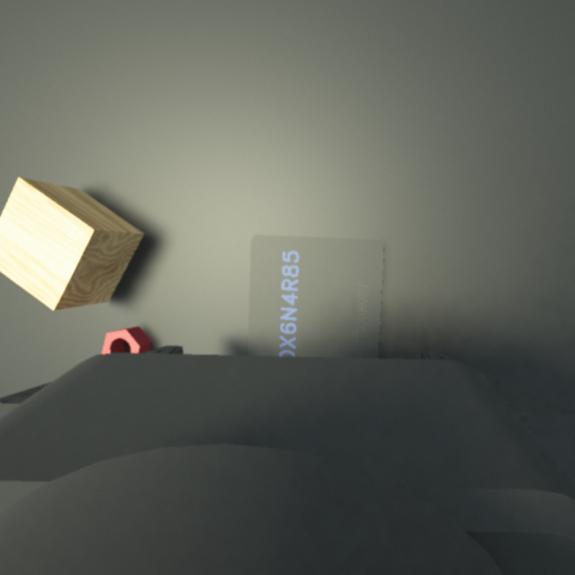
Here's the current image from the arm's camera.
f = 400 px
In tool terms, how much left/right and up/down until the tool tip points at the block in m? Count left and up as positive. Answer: 0.089, 0.040
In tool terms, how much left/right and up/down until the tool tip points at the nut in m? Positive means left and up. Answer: 0.073, 0.000
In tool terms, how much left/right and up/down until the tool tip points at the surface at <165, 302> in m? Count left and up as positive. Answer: 0.061, 0.013
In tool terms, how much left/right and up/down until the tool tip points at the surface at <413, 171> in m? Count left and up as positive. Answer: -0.042, 0.066
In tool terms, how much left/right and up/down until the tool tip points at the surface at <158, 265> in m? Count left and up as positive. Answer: 0.064, 0.028
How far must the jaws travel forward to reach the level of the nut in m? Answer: 0.021
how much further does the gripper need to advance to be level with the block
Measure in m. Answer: 0.011
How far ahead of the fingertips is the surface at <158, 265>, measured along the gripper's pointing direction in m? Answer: 0.032
